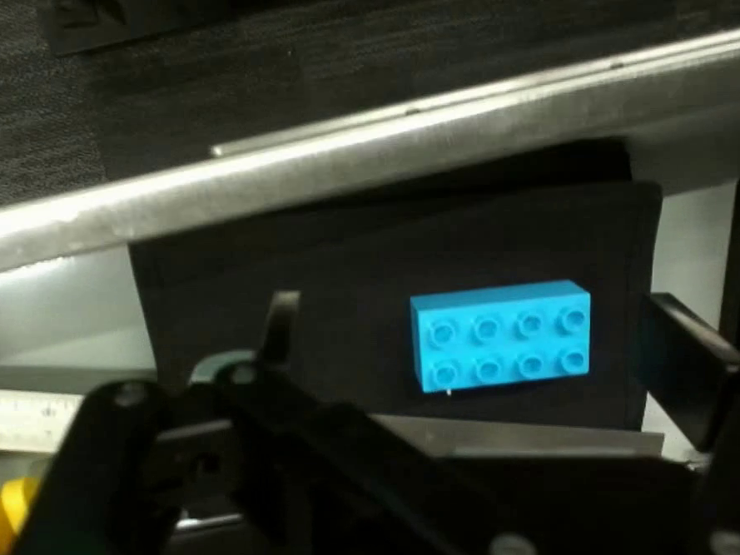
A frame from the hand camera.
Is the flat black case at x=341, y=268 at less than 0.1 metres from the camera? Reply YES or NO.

NO

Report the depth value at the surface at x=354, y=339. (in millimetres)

Looks like 256 millimetres.

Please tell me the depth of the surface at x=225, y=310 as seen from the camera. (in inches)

Around 9.8 inches.

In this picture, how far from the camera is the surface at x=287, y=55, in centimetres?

The surface at x=287, y=55 sits about 101.8 centimetres away.

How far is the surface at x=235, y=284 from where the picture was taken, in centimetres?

Roughly 24.7 centimetres from the viewpoint.

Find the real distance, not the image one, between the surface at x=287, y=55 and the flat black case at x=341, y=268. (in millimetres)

Around 860 millimetres, point to point.

